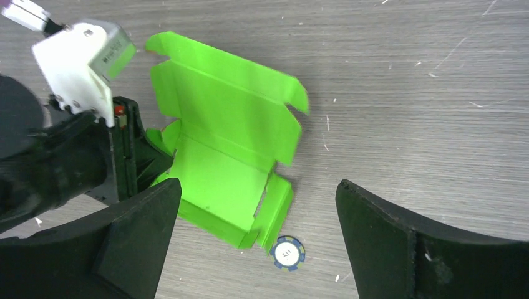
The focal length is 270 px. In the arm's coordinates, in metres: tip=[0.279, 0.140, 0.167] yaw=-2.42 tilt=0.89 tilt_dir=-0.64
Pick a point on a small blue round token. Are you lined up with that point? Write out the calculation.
Small blue round token: at (287, 251)
Spot straight below the gripper: (292, 168)
Error right in the image: about -0.007 m
Error up in the image: about -0.095 m
Image right, in the arm's axes = (cos(yaw), sin(yaw)) = (cos(-2.42), sin(-2.42)) = (-0.751, -0.661)
Image up, in the arm's axes = (-sin(yaw), cos(yaw)) = (0.661, -0.751)
Move = error right * image right + error up * image up = -0.007 * (-0.751, -0.661) + (-0.095) * (0.661, -0.751) = (-0.058, 0.076) m
Goal = tip + move = (0.279, 0.140) + (-0.058, 0.076) = (0.221, 0.216) m
Distance to move = sqrt((-0.058)^2 + 0.076^2) = 0.096 m
Lined up (within 0.02 m)? 0.096 >= 0.02, so no
